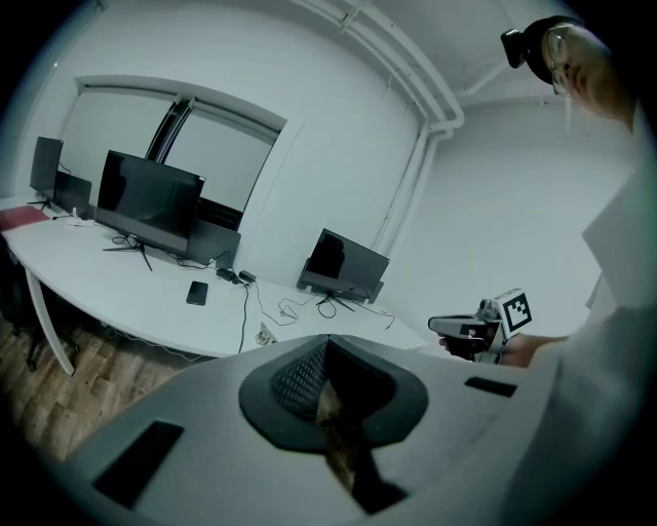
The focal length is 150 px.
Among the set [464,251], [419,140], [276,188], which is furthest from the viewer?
[419,140]

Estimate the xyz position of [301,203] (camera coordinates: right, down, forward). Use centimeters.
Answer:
(-17.9, -37.9, 100.8)

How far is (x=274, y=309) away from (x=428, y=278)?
1272 mm

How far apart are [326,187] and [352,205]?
0.261 m

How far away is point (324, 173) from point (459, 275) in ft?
4.314

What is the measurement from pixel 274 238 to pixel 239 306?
20.34 inches

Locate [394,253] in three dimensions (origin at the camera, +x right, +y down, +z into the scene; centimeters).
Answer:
(66.2, -6.6, 146.2)

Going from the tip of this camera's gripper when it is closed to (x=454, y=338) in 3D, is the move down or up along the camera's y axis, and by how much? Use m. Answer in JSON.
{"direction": "down", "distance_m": 0.095}

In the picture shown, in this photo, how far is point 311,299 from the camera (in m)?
1.023

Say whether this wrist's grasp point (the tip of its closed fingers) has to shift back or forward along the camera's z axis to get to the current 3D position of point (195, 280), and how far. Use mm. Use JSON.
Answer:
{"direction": "forward", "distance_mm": 483}

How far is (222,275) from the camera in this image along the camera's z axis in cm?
70.0

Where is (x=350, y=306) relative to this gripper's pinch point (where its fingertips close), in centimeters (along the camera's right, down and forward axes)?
(17.1, 31.6, 107.4)

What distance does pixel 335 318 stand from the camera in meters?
0.897

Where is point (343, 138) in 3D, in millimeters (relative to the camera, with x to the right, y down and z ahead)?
(116, -906, 978)

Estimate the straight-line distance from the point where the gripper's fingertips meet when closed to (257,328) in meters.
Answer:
0.567

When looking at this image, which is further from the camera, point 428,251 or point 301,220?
point 428,251

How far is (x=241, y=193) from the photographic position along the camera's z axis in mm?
958

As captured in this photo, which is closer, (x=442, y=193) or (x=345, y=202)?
(x=345, y=202)

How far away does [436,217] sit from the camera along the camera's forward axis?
129.2 cm

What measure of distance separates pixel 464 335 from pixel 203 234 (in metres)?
1.091

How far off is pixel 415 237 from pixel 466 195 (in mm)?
647

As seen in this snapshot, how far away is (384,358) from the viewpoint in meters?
0.069

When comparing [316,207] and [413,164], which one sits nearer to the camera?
[316,207]

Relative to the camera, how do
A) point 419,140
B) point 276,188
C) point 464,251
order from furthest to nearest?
point 419,140 → point 464,251 → point 276,188

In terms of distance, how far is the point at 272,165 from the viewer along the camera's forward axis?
0.839 meters

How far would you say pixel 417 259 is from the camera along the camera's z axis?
1364 mm

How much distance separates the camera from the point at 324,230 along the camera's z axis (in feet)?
2.894
